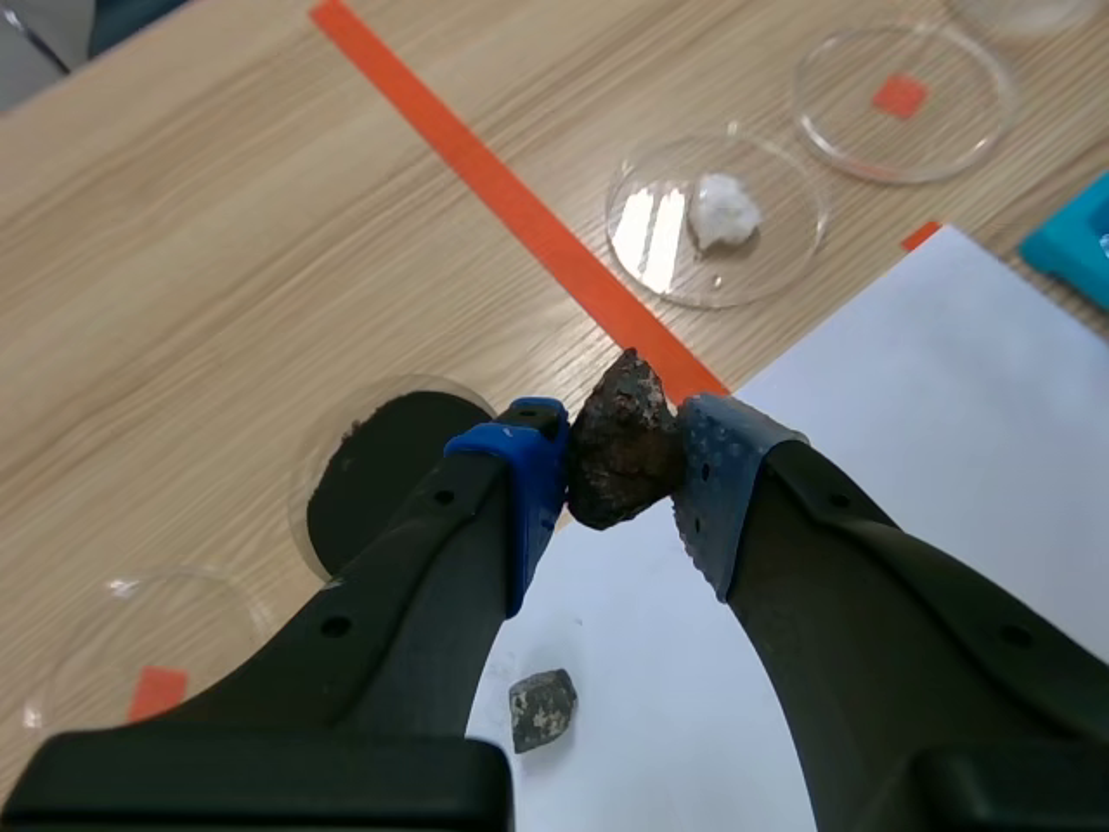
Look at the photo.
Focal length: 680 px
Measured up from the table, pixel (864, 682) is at 14.5 centimetres.
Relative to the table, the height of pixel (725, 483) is 12.6 centimetres.
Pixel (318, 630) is 16.8 centimetres above the table.
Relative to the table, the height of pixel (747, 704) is 0.0 centimetres.
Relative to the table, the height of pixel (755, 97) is 0.0 centimetres.
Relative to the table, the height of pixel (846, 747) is 13.9 centimetres.
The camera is 24.2 centimetres above the table.
